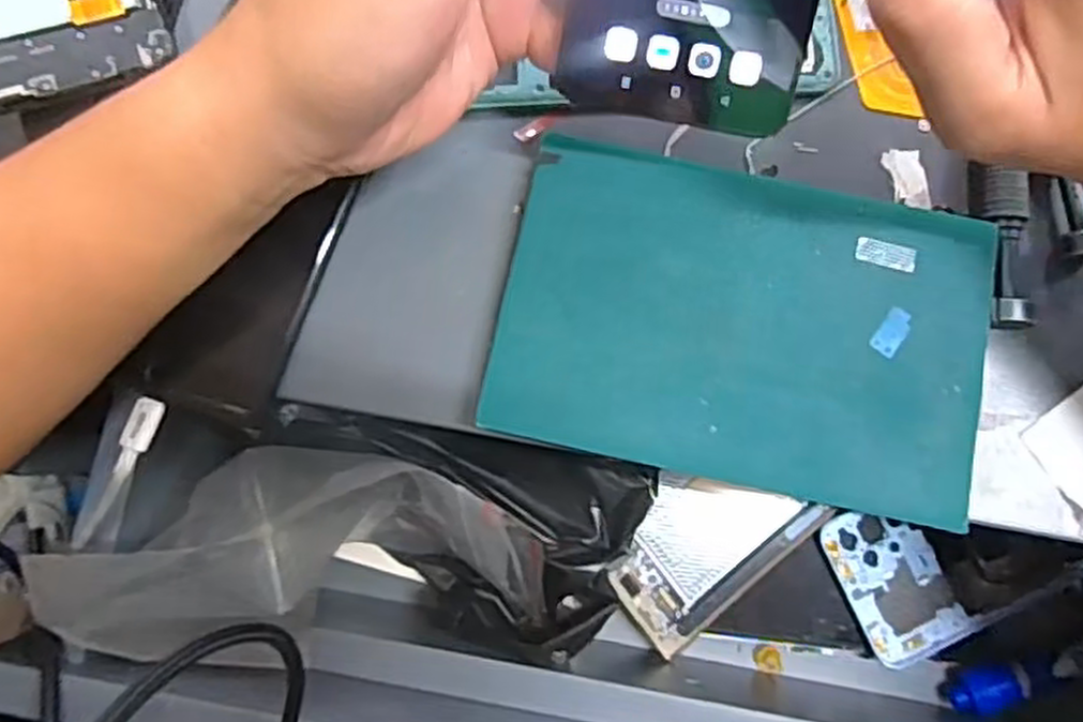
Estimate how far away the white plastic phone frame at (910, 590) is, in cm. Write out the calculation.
Opposite edges: (846, 512), (937, 656)
Real size ≈ 8.6 cm
Size in pixels = √((937 - 846)² + (656 - 512)²) = 170 px
Focal length ≈ 830 px
Depth = focal length × real size / size in pixels = 830 × 8.6 / 170 = 42.0 cm
